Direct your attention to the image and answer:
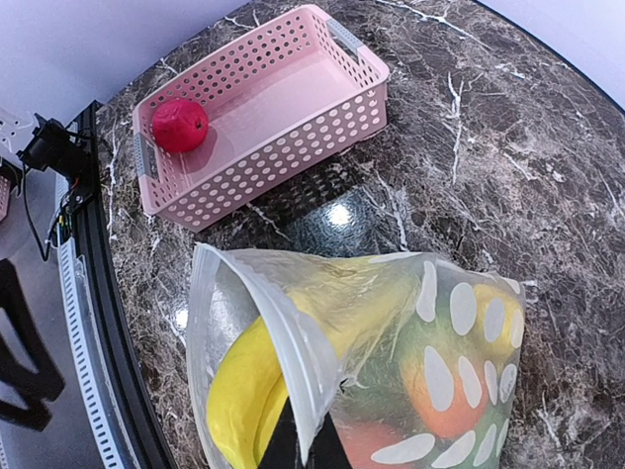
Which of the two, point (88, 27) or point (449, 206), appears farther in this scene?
point (88, 27)

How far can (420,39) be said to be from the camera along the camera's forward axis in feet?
1.394

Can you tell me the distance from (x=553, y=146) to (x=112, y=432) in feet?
2.115

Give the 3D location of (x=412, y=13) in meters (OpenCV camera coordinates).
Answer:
(0.164, -0.356, 0.452)

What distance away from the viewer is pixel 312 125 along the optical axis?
0.324 meters

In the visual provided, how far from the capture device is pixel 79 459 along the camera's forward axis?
1.075ft

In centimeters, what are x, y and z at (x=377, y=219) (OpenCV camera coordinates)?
(6.7, -1.6, 34.6)

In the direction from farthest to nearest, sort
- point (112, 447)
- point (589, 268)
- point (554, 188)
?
point (112, 447) → point (554, 188) → point (589, 268)

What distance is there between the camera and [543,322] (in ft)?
0.859

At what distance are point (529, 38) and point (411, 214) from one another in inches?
14.02

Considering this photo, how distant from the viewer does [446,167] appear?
0.344 m

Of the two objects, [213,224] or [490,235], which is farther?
[213,224]

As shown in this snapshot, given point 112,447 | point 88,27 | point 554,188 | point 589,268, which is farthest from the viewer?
point 88,27

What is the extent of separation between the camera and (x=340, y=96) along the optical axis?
41.7 centimetres

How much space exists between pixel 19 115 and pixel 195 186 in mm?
365

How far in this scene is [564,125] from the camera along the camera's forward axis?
320 mm

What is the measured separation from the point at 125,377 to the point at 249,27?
24.20 inches

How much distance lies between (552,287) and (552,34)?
0.388 metres

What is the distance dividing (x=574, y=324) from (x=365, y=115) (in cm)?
30.3

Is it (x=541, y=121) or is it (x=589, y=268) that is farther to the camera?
(x=541, y=121)

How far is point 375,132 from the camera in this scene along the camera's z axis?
1.264ft

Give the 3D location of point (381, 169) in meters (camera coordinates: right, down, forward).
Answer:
(0.076, -0.071, 0.365)

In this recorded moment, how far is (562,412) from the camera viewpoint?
0.225 meters
